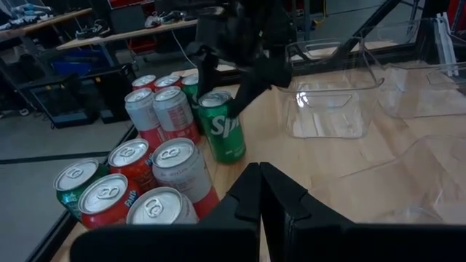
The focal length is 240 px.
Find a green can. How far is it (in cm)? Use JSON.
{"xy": [222, 127], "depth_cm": 38.5}
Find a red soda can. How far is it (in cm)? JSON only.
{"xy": [180, 171], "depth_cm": 27.3}
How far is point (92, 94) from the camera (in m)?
2.52
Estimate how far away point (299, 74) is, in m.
0.67
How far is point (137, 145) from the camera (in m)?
0.32
